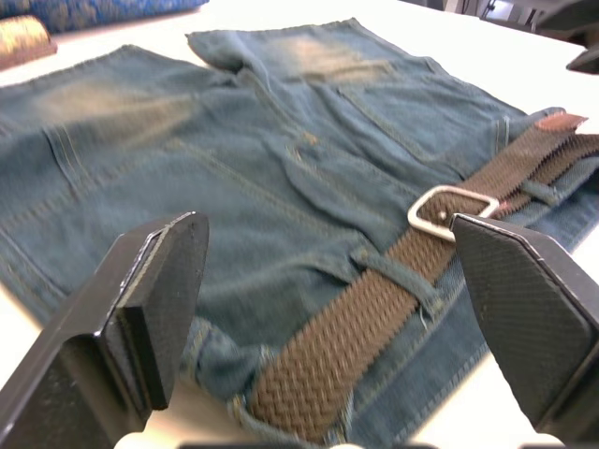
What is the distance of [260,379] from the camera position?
15.5 centimetres

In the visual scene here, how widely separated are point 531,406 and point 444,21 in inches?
29.73

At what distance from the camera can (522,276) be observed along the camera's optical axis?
0.072 m

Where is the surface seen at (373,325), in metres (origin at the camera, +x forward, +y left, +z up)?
(0.182, -0.038, -0.052)

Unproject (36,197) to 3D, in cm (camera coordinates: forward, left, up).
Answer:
(25.0, 17.9, 1.6)

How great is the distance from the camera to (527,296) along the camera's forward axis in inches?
2.80

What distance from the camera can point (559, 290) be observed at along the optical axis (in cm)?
6.4

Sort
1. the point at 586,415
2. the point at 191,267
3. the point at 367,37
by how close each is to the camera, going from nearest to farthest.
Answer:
the point at 586,415, the point at 191,267, the point at 367,37

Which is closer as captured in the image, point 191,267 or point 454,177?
point 191,267

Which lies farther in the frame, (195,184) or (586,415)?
(195,184)

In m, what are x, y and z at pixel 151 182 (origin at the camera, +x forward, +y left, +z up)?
(0.273, 0.109, 0.028)

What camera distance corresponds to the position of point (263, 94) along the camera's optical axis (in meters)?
0.374

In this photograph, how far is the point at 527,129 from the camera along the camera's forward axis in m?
0.310

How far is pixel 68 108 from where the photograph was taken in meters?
0.349

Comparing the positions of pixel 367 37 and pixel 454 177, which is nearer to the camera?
pixel 454 177

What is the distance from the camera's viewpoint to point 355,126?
1.118ft

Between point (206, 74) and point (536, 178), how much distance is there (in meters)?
0.338

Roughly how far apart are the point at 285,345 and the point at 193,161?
179mm

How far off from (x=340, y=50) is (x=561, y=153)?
327 millimetres

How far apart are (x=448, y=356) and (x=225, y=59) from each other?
1.303 ft

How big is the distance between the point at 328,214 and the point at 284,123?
0.408ft

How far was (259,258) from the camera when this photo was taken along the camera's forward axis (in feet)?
0.740

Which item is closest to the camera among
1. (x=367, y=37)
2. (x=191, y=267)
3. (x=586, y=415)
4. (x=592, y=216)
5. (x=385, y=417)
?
(x=586, y=415)
